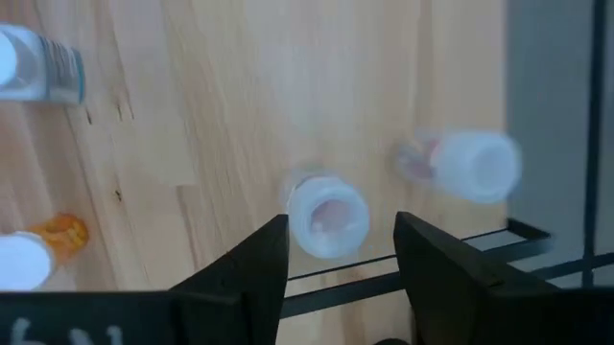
Would pushing the white bottle at pixel 41,63 toward the gripper mean moving it leftward in the camera's view? No
Someone directly behind the camera, looking where it looks, wants to face the white bottle at pixel 41,63. Should they turn right or left? Left
For someone standing behind the camera and looking the same way, is the round white cap at pixel 7,48 to their right or left? Left
Which side of the round white cap at pixel 7,48 do I nudge, left or right, so it ends up farther from the middle of the image? Right
